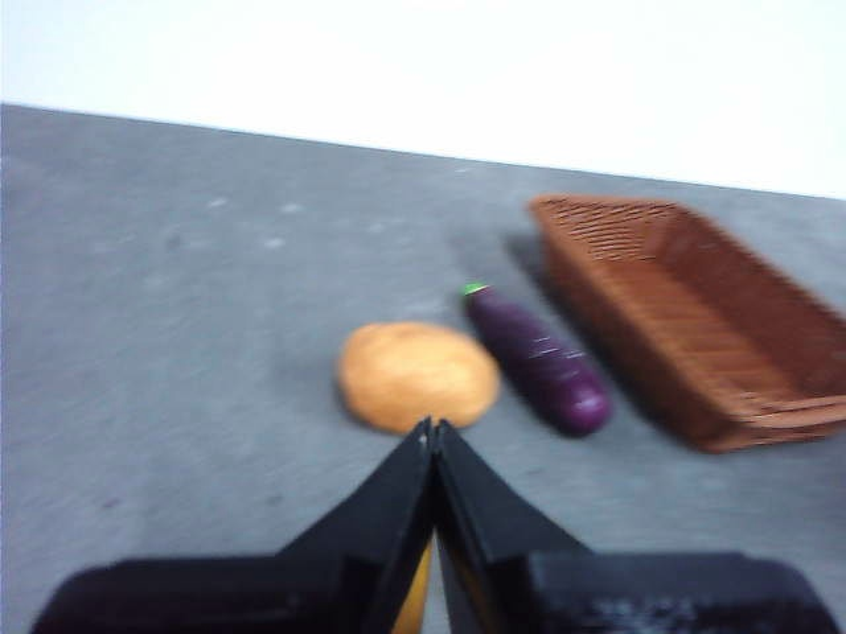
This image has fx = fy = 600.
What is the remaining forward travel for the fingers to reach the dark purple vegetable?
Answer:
21 centimetres
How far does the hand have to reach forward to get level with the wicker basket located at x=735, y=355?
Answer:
33 centimetres
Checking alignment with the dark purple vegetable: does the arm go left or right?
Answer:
right
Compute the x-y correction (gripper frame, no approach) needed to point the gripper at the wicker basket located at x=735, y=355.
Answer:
right by 24 centimetres, down by 13 centimetres
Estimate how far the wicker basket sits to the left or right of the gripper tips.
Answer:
right by 24 centimetres
